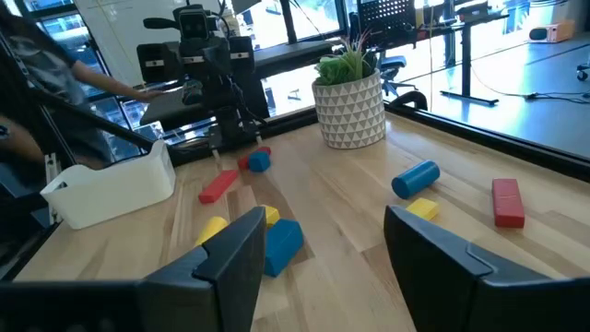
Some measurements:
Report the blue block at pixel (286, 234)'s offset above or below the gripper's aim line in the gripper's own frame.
About 133 millimeters down.

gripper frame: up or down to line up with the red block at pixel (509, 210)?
Shift down.

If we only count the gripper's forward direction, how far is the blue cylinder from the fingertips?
It's 272 millimeters.

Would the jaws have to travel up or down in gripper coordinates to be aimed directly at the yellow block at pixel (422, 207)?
You'd move down.

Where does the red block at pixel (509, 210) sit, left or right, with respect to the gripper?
The answer is right.

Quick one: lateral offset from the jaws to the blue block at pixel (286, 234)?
26 millimeters to the left.

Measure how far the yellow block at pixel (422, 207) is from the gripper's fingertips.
Distance is 273 millimeters.

